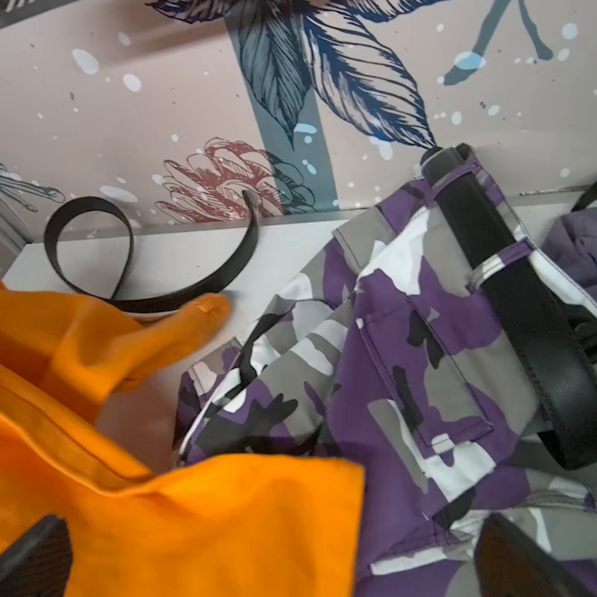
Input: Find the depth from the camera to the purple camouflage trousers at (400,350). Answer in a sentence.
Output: The purple camouflage trousers at (400,350) sit 36.9 cm from the camera.
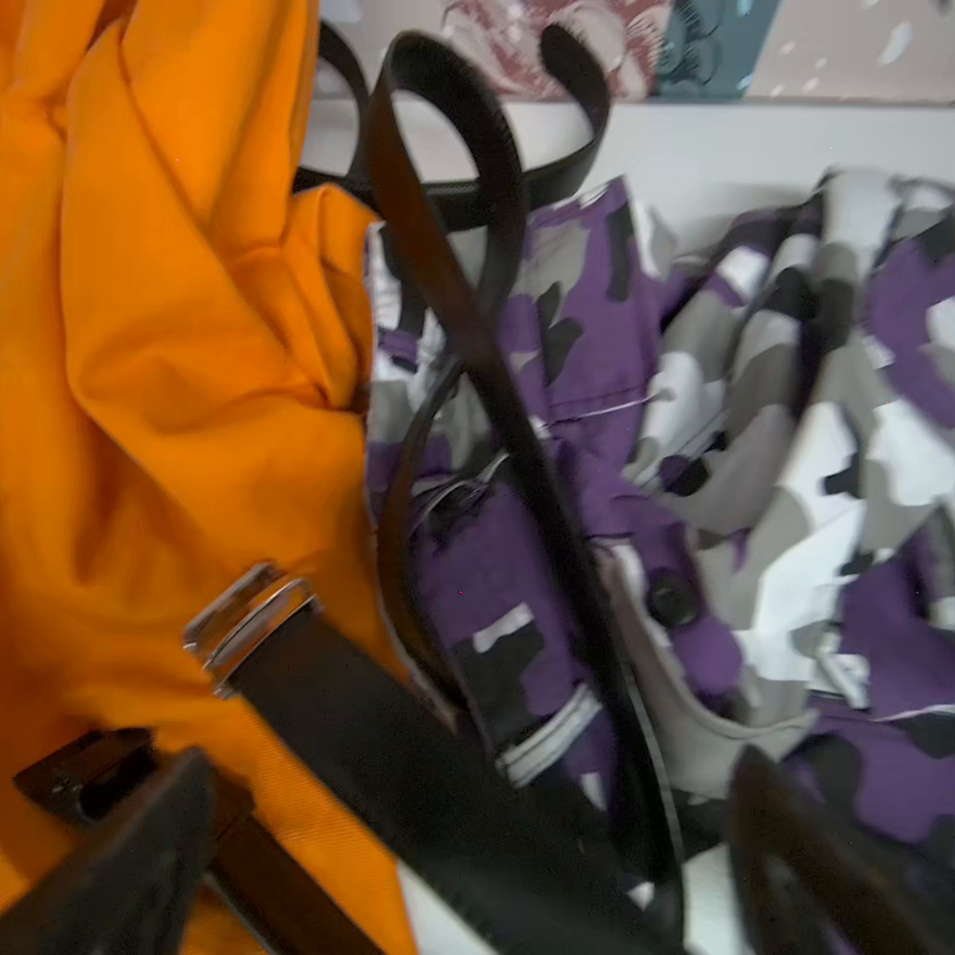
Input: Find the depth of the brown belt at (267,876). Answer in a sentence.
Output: The brown belt at (267,876) sits 20.4 cm from the camera.
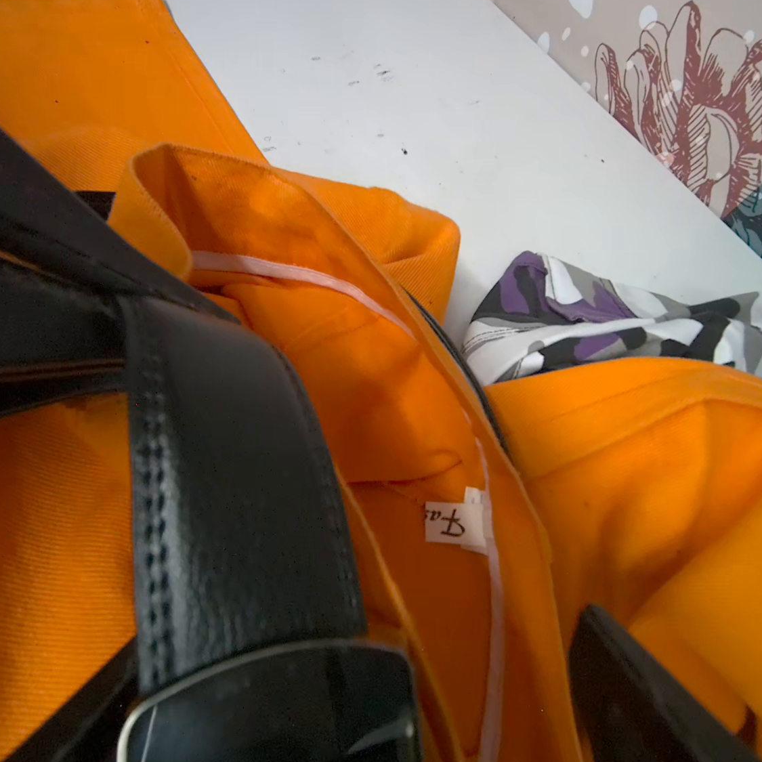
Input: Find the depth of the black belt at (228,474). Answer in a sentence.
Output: The black belt at (228,474) sits 7.1 cm from the camera.
